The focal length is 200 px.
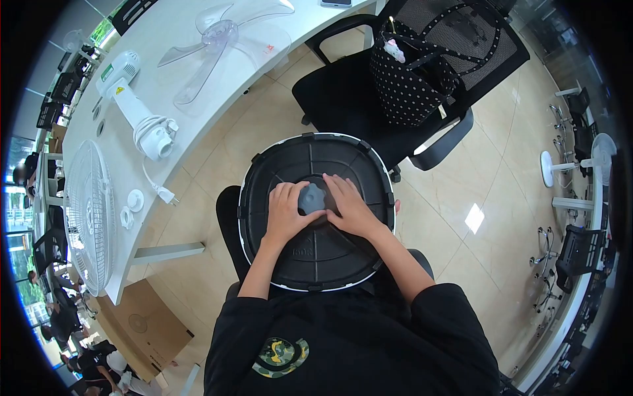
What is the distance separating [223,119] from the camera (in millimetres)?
1125

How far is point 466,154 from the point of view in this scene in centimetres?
111.7

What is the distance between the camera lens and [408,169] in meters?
1.118

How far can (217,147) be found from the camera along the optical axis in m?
1.134

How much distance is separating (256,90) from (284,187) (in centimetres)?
101.0

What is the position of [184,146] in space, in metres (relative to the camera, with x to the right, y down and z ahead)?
(-0.268, -0.113, 0.335)

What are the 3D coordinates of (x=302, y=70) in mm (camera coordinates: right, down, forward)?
(-90, -888, 1161)

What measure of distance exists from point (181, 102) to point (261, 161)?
270mm

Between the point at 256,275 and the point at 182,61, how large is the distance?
55.8cm

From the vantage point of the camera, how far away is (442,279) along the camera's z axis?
1.136 meters

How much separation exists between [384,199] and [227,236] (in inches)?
17.80

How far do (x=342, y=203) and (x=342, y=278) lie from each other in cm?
17.4

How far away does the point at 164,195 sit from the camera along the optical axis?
32.1 cm

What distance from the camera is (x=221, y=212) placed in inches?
22.35

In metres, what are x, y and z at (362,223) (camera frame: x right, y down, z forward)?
(0.098, 0.045, 0.421)

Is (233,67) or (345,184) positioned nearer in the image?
(233,67)

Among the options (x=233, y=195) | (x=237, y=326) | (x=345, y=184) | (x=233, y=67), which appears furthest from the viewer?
(x=233, y=195)

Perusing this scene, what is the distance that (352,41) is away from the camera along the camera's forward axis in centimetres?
102.3

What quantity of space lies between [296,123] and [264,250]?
0.903 m

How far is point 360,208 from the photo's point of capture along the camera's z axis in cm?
43.5

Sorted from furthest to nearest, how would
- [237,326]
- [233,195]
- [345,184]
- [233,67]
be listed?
[233,195]
[345,184]
[233,67]
[237,326]

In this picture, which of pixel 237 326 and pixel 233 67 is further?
pixel 233 67
